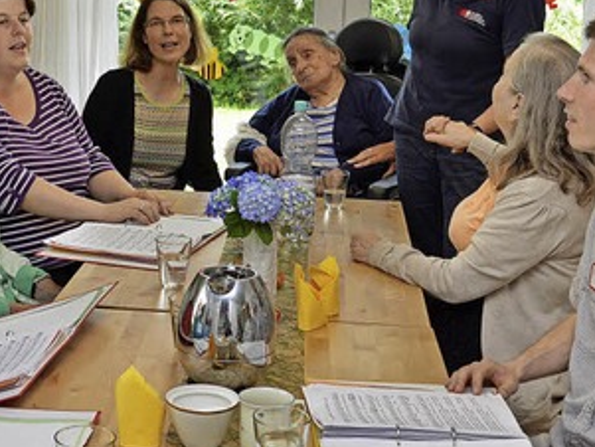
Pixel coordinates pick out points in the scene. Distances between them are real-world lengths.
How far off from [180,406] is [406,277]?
104cm

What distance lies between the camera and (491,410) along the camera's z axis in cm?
182

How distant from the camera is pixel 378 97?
4.20 meters

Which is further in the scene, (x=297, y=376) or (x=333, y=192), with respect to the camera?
(x=333, y=192)

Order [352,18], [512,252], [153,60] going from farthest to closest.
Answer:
[352,18]
[153,60]
[512,252]

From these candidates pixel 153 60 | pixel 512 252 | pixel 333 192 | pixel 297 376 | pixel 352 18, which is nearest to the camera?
pixel 297 376

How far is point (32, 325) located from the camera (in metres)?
2.11

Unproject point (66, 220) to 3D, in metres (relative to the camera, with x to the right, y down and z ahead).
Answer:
(-0.64, -0.01, 3.18)

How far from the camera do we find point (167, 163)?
396cm

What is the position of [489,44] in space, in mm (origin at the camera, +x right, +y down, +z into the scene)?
(608, -571, 3769)

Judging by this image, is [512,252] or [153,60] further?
[153,60]

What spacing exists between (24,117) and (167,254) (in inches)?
46.2

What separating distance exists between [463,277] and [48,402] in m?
1.04

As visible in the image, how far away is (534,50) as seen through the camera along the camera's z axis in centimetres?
248

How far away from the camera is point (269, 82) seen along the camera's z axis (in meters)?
5.57

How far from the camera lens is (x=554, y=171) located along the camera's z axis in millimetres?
2439

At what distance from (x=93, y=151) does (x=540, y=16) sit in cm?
144

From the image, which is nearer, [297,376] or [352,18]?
[297,376]

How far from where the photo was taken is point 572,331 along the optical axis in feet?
7.48

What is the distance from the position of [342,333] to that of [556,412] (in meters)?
0.43

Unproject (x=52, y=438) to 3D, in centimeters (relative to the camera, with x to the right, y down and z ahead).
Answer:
(-34, 30, 162)

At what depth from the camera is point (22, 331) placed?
6.82 ft

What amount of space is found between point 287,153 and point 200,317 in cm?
233
